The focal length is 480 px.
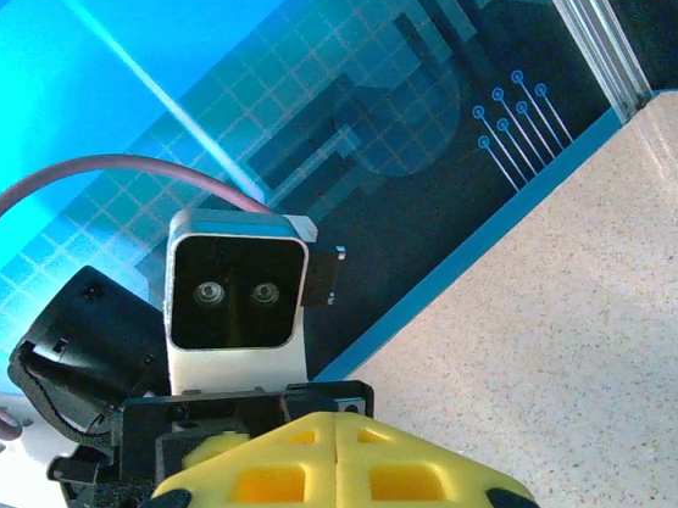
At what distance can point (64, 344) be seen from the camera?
20.3 centimetres

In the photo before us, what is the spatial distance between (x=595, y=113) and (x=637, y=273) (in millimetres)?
376

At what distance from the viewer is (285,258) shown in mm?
155

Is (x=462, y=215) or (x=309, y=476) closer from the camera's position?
(x=309, y=476)

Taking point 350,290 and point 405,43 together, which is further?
point 350,290

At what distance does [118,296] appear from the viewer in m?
0.229

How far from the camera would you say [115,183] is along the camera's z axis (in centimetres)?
59.8

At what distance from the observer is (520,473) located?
383 mm

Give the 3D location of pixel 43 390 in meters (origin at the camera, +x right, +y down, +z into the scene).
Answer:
(-0.129, 0.060, 0.204)

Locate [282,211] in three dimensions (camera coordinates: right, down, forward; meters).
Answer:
(-0.078, -0.059, 0.658)

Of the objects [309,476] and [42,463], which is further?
[42,463]

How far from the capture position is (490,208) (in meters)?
0.728

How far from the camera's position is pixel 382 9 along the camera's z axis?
0.620 meters

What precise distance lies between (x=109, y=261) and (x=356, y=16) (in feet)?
1.487

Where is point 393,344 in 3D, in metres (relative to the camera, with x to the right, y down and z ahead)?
(0.072, 0.121, 0.638)

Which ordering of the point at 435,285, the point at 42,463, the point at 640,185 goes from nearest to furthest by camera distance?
the point at 42,463 → the point at 640,185 → the point at 435,285

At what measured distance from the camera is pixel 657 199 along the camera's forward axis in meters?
0.509

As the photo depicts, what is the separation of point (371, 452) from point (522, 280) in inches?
20.74

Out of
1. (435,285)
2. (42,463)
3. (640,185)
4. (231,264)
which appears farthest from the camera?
(435,285)

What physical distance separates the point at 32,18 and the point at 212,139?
0.233m

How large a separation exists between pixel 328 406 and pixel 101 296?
0.131m

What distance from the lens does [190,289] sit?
150 millimetres

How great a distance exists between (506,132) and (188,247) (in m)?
0.654
